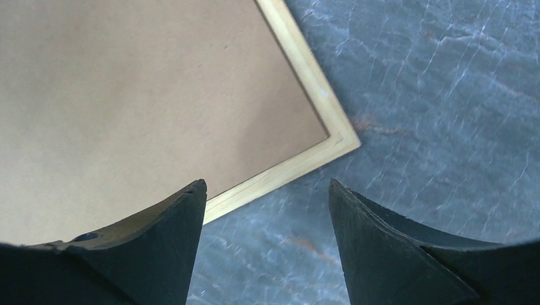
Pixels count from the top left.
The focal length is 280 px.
1. How much farther forward along the gripper's axis is the smooth fibreboard backing board @ x=163, y=93 than the fingertips in centimeters?
8.9 cm
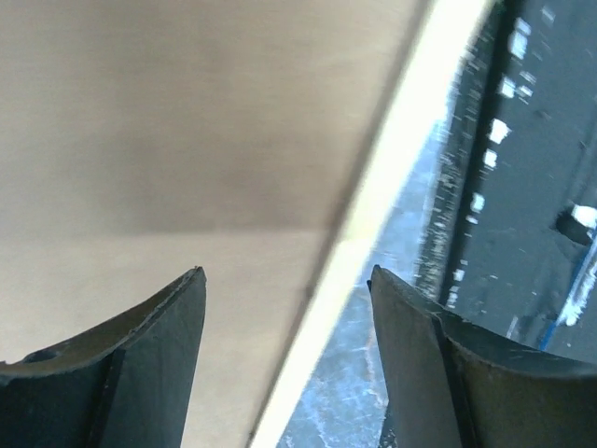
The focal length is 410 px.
2. How much farther forward along the gripper's axis is the white strip @ x=451, y=22 than the fingertips in centimeters?
6.0 cm
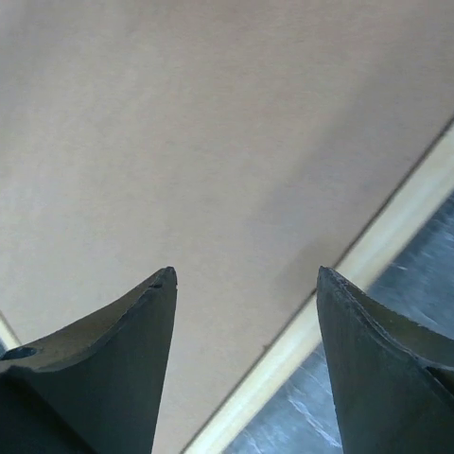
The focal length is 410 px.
3. How much farther forward along the gripper's axis is the board @ x=134, y=136 than the fingertips in centimeters?
10.8 cm
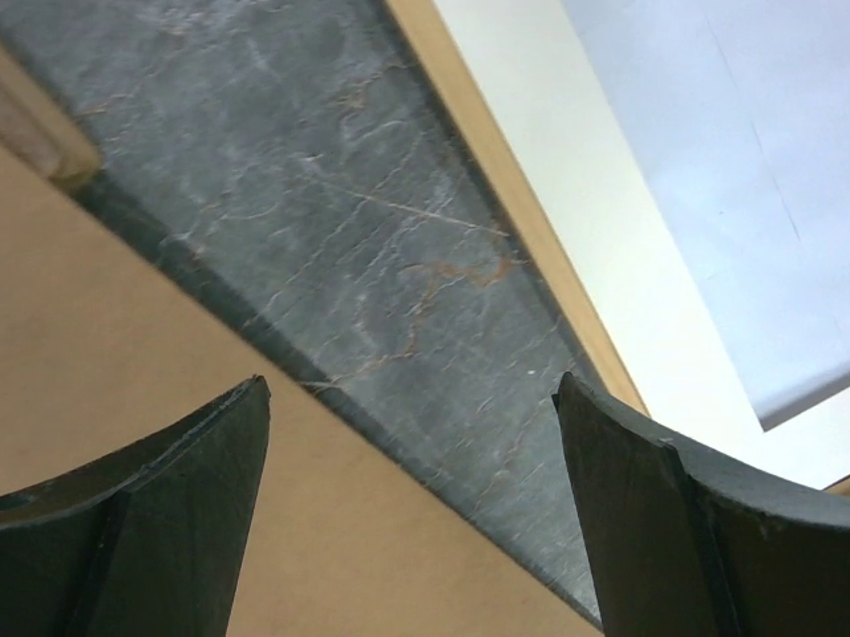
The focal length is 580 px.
4. How much farther forward along the gripper's axis is the white sheet @ x=794, y=105 than the fingertips in centimeters?
11.2 cm
